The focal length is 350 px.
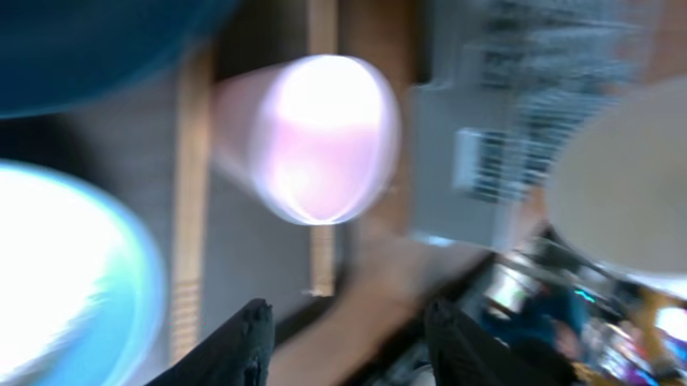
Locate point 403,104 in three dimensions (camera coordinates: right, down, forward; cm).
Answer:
(5.3, -8.3, 32.5)

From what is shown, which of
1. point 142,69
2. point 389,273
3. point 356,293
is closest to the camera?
point 142,69

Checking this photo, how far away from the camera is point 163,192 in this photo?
19.1 cm

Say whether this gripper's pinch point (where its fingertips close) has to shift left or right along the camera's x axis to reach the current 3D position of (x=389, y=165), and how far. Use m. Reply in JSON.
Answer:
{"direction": "right", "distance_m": 0.042}

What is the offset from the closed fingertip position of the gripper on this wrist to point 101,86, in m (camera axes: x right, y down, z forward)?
(-0.086, -0.072, 0.027)

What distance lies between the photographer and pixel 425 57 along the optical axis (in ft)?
1.023

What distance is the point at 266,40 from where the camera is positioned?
0.697 ft

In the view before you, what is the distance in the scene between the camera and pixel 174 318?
212 millimetres

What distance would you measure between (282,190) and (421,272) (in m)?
0.321

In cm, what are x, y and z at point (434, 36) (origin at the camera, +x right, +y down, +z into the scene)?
(7.5, -13.3, 29.5)

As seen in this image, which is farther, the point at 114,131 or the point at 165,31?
the point at 114,131

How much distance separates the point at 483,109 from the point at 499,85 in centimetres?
2.2

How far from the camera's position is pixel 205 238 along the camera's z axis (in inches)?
8.46

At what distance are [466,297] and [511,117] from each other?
31.1 cm

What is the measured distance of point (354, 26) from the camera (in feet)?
0.855

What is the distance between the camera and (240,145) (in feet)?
0.519

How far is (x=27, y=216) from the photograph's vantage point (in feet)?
0.466

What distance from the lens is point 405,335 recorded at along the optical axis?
0.420 meters

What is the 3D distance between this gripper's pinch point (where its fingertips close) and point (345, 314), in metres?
0.259

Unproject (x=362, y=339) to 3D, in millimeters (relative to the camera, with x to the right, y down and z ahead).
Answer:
(17, 155, 370)

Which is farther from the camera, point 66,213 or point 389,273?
point 389,273

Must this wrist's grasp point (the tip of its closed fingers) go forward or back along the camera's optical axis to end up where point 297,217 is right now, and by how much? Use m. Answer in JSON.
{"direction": "forward", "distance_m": 0.058}

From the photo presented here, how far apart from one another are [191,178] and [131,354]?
0.093 m

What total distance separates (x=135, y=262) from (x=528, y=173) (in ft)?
1.421

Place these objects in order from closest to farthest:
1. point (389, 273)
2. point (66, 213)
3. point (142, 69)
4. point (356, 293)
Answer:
point (142, 69)
point (66, 213)
point (356, 293)
point (389, 273)

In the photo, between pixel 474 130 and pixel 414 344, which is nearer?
pixel 474 130

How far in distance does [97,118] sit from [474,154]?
0.886 feet
